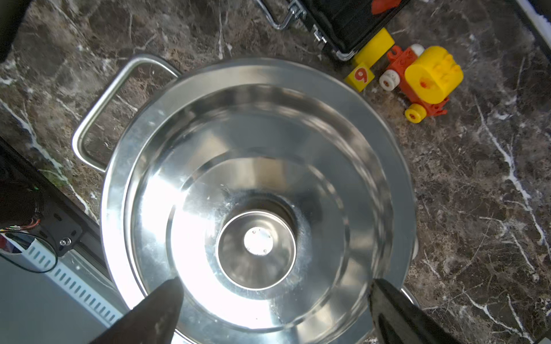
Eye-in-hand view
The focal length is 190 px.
<question>left or right of the jaws: the lid located at (257, 199)
a) left b) right</question>
<answer>a)</answer>
<question>In a straight line, how far is the yellow block located at (433, 74) from the fingertips?
a) 30.3 centimetres b) 123.3 centimetres c) 15.1 centimetres d) 61.2 centimetres</question>
<answer>a)</answer>
<question>What distance along the pointing axis separates the jaws from the lid located at (257, 199)?
a) 5.8 centimetres b) 4.0 centimetres</question>
<answer>a)</answer>
<question>How much up-down offset separates the lid located at (257, 199) from the TCP's approach line in the tool frame in centimetres?</question>
<answer>up 1.0 centimetres</answer>
